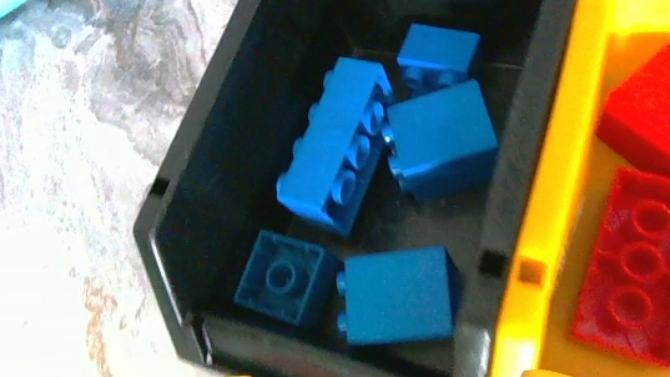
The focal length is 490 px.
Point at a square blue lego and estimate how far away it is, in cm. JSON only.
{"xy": [287, 277], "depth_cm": 20.8}
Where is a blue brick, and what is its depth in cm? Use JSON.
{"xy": [434, 59], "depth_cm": 20.4}
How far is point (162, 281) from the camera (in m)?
0.169
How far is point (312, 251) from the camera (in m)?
0.202
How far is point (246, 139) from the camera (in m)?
0.190
